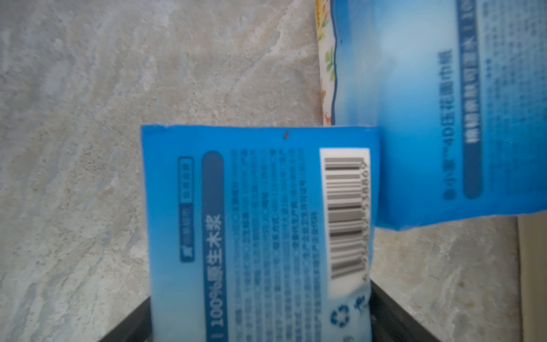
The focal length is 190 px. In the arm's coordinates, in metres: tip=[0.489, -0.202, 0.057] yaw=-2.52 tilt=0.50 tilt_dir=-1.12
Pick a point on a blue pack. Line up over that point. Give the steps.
Blue pack: pixel (434, 70)
Where the gripper would land: (269, 282)
Offset right in the picture ≈ 0.058 m
Offset up in the picture ≈ 0.085 m
Picture right, in the arm's axes = (cos(yaw), sin(yaw)) = (cos(-2.52), sin(-2.52)) = (-0.813, -0.582)
Picture up, in the arm's axes = (-sin(yaw), cos(yaw)) = (0.582, -0.813)
Move = offset right · picture right + offset up · picture up = 0.058 · (-0.813, -0.582) + 0.085 · (0.582, -0.813) = (0.002, -0.103) m
Goal = tip + move = (0.489, -0.202) + (0.002, -0.103) = (0.491, -0.305) m
Distance to move = √(0.002² + (-0.103)²) = 0.103 m
Lined up already (within 0.02 m)? 0.103 ≥ 0.02, so no
